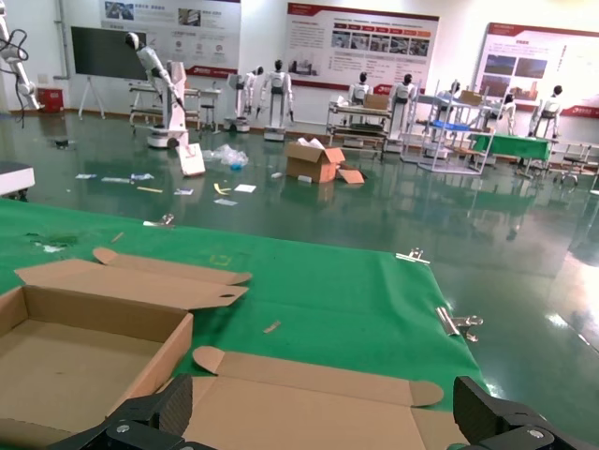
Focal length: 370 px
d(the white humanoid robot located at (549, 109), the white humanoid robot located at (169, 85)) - 5.832 m
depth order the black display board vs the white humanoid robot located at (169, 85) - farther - The black display board
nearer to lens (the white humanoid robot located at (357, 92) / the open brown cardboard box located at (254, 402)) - The open brown cardboard box
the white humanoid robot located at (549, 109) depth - 5.762 m
